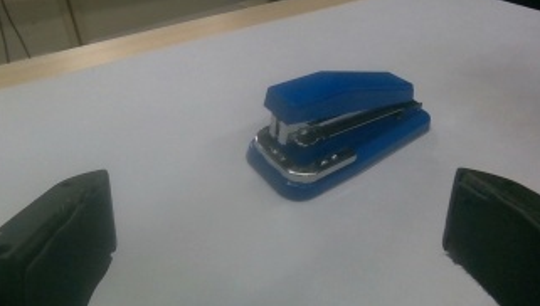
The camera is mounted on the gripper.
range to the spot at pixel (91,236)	0.077 meters.
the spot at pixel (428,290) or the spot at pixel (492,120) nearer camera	The spot at pixel (428,290).
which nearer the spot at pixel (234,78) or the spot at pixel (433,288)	The spot at pixel (433,288).
